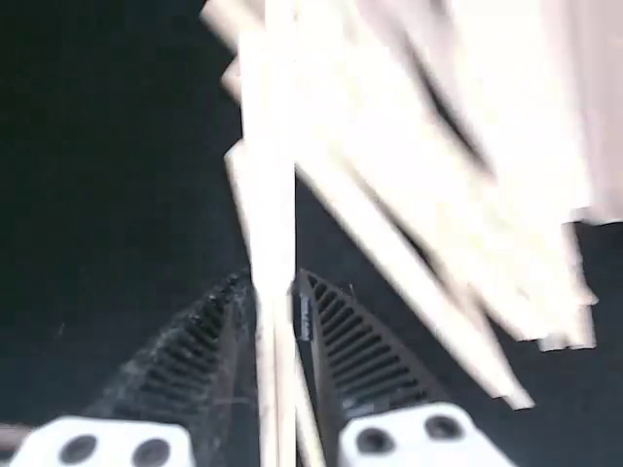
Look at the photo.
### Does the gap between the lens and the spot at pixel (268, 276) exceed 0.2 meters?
no

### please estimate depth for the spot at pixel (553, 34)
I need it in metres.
0.187 meters

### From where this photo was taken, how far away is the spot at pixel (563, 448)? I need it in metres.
0.235 meters

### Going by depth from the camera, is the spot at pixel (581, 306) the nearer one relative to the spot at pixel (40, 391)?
no

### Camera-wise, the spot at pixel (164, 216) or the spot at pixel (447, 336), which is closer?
the spot at pixel (164, 216)

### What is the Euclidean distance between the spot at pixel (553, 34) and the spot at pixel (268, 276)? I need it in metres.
0.162 meters

